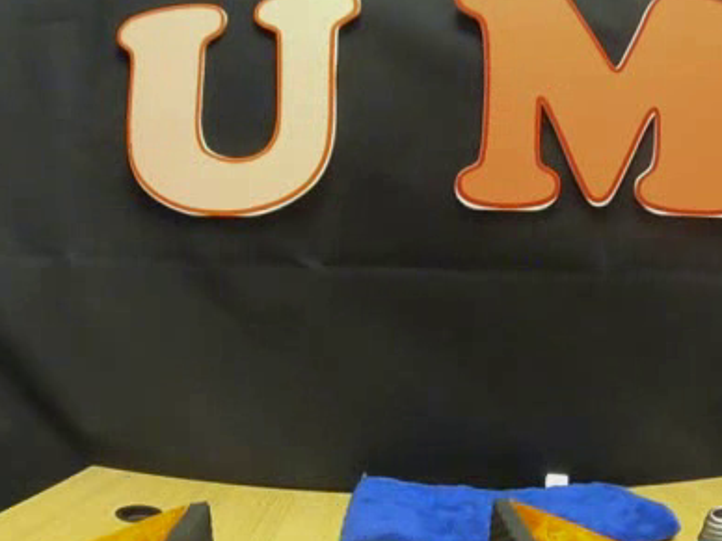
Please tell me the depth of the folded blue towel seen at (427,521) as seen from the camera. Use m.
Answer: 0.569 m
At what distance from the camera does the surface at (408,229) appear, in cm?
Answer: 67.6 cm
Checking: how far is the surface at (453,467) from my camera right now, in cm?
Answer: 70.2 cm
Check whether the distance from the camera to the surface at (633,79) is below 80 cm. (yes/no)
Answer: yes
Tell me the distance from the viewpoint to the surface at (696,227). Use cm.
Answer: 63.0 cm
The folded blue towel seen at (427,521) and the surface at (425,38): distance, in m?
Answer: 0.613 m
